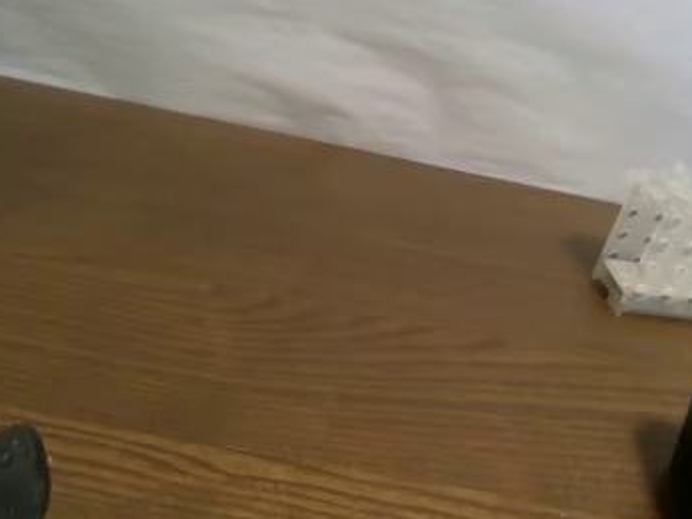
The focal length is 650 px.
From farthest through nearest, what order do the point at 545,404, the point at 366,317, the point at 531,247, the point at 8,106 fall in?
the point at 8,106, the point at 531,247, the point at 366,317, the point at 545,404

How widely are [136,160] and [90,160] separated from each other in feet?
0.12

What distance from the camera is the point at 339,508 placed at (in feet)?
0.97

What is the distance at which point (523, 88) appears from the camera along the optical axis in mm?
587

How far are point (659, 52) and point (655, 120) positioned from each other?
64mm

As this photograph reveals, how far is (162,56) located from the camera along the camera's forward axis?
603mm

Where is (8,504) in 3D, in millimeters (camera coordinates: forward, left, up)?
(91, 47, -34)

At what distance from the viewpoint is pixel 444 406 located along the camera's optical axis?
361 millimetres

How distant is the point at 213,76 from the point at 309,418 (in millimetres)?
389

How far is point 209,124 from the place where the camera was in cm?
62.1

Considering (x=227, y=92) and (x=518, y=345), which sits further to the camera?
(x=227, y=92)

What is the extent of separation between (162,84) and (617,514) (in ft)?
1.72

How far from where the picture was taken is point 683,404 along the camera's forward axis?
1.301ft

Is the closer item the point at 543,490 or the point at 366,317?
the point at 543,490

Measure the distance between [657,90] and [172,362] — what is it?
48.8 cm

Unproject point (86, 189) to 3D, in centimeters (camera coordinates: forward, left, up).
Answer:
(48.3, 19.4, 5.2)

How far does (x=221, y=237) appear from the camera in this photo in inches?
18.14

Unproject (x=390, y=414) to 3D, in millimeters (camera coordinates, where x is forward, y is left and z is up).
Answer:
(350, -24, -83)

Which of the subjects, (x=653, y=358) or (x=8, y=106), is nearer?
(x=653, y=358)

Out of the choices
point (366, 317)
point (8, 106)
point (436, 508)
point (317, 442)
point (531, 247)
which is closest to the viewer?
point (436, 508)

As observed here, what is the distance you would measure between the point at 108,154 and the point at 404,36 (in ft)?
0.91

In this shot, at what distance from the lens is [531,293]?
0.47 metres

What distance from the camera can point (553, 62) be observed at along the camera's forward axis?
1.877ft
